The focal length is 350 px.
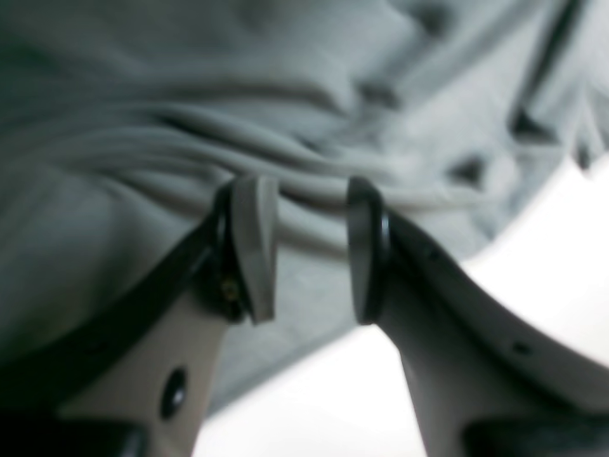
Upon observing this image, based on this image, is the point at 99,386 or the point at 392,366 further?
the point at 392,366

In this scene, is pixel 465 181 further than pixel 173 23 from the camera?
Yes

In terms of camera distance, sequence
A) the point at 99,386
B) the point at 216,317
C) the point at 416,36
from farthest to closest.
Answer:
1. the point at 416,36
2. the point at 216,317
3. the point at 99,386

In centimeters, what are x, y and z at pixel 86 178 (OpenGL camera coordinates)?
(-8.6, 2.0, -13.8)

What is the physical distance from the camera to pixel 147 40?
13.9cm

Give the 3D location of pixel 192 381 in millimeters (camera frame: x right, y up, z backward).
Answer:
(-25, -35, -79)

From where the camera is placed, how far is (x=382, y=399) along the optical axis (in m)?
0.232

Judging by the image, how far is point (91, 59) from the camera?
131 millimetres

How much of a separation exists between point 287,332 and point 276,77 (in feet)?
0.430

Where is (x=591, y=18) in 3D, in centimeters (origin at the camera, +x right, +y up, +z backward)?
(22.4, 16.4, -26.3)

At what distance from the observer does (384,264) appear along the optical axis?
8.5 centimetres

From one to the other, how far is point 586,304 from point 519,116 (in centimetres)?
22.4

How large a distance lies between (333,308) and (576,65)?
26.7cm

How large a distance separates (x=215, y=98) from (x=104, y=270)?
0.086 m

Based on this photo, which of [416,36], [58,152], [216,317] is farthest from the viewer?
[416,36]

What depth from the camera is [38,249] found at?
0.134 m

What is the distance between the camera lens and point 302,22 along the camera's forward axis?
16.3cm

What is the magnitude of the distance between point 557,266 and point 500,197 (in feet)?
0.378

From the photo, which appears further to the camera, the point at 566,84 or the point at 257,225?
the point at 566,84

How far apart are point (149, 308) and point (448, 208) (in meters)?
0.210

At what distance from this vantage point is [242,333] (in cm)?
18.2

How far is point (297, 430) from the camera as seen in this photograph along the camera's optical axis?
206 millimetres

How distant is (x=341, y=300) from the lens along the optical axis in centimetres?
20.2
